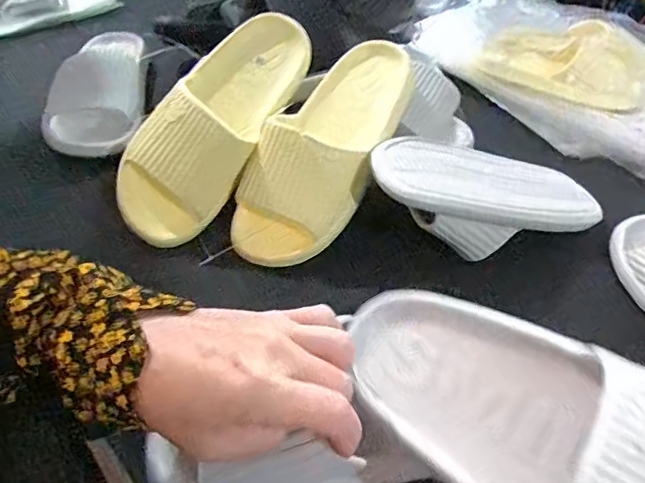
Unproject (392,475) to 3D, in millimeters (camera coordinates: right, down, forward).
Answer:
(39, 131, 291)

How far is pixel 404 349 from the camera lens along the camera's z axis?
0.308m

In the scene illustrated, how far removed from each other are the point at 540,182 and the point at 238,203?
32.0cm

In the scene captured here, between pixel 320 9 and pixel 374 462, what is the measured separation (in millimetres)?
652

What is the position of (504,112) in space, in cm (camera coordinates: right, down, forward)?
(24.1, -17.0, 68.5)

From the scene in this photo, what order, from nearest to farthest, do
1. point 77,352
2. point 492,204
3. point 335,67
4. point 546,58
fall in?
point 77,352 → point 492,204 → point 335,67 → point 546,58

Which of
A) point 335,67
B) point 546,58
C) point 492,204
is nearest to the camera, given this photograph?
point 492,204

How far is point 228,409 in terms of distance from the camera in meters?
0.236

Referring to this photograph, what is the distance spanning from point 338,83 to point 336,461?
1.240 ft

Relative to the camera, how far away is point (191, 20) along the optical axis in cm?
67.4

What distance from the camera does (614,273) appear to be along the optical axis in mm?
530

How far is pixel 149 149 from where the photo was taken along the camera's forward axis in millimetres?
487

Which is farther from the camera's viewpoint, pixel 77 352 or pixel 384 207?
pixel 384 207

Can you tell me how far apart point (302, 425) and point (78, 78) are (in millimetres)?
619

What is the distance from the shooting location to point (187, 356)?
0.785 feet

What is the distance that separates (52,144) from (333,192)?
339mm

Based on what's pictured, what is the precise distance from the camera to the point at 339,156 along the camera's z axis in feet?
1.538

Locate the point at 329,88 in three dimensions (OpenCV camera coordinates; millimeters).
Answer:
(7, -158, 529)

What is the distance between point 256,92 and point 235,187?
0.116m

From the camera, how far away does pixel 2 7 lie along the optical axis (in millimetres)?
804

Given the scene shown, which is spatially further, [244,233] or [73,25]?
[73,25]

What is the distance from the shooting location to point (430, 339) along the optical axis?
30.4 cm

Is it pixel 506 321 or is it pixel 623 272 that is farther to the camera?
pixel 623 272
